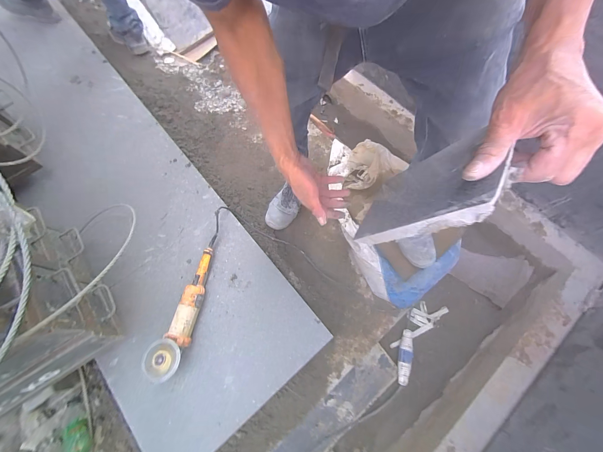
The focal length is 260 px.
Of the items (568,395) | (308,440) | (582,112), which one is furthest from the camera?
(308,440)

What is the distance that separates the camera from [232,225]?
0.992m

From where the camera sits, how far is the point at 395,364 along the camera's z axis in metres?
1.046

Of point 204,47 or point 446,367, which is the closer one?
point 446,367

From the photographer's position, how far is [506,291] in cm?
114.6

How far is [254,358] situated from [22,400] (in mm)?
600

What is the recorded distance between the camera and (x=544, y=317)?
94.4cm

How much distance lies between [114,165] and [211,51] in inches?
37.05

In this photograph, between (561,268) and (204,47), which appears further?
(204,47)

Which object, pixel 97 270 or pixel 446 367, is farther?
pixel 446 367

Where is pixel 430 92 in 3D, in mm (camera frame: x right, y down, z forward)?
(232, -239, 468)

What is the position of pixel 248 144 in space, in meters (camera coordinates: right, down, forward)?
(-0.257, -0.395, 1.269)

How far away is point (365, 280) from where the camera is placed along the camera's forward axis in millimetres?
1016

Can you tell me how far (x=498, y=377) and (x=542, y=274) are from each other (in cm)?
52.2

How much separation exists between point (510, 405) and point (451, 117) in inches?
36.52

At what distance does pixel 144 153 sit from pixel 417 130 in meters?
1.119

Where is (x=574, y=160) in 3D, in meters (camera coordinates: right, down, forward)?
(0.231, -0.055, 0.221)

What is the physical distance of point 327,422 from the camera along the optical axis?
0.971 meters

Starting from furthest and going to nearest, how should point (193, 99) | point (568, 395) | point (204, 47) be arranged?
1. point (204, 47)
2. point (193, 99)
3. point (568, 395)

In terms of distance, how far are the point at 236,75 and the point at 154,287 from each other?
0.762 m

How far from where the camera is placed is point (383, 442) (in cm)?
97.7

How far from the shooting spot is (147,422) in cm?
74.7

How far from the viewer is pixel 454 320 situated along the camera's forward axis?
1.136m
